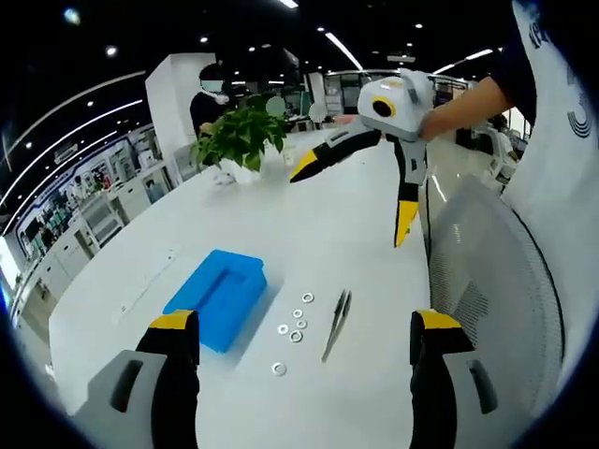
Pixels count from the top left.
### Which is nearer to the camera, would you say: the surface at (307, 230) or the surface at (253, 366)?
The surface at (253, 366).

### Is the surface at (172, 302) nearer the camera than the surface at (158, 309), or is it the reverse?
The surface at (172, 302).

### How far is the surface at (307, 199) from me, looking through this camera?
About 579 mm.

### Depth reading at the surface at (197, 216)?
About 610 mm.

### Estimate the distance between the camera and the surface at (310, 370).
About 206 mm.

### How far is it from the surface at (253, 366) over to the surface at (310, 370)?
About 79 mm.

